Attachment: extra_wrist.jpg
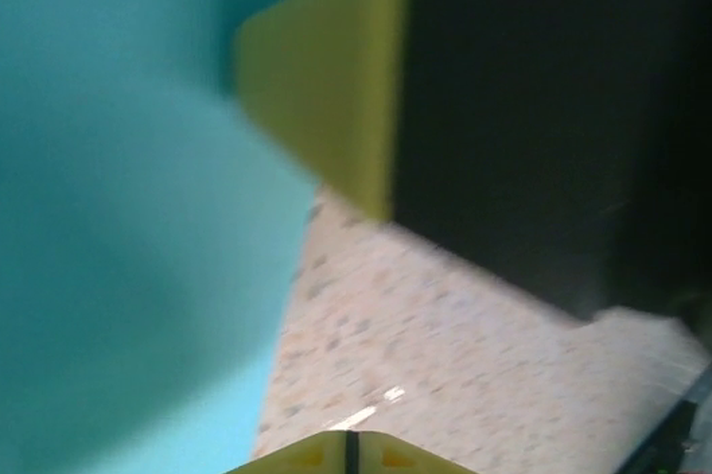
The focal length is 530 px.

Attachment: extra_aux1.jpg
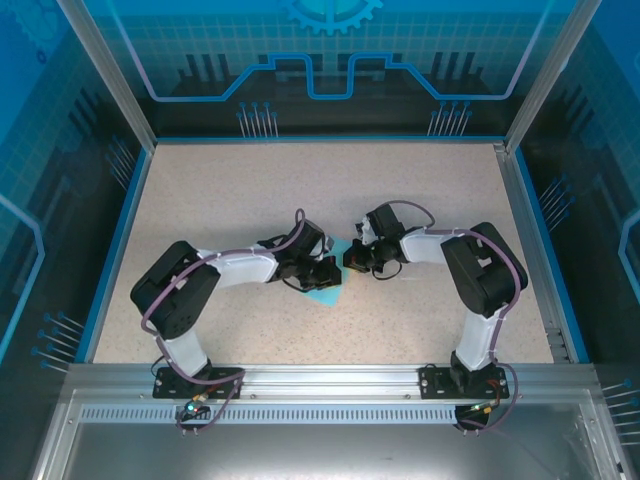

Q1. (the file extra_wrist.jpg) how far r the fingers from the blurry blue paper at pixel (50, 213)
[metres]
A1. 0.064 m.

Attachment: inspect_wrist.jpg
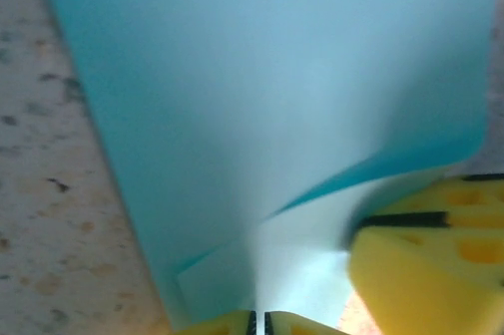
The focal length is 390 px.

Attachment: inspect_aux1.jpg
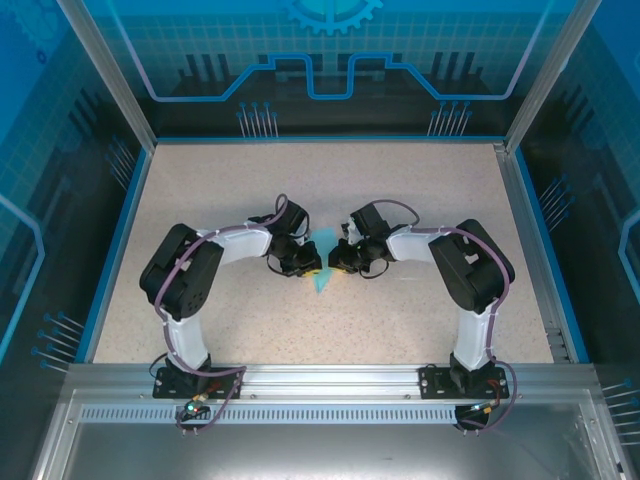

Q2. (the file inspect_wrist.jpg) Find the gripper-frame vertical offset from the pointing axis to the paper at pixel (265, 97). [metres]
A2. Up: 0.054 m.

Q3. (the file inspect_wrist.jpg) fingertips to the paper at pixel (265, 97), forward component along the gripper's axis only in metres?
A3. 0.005 m.

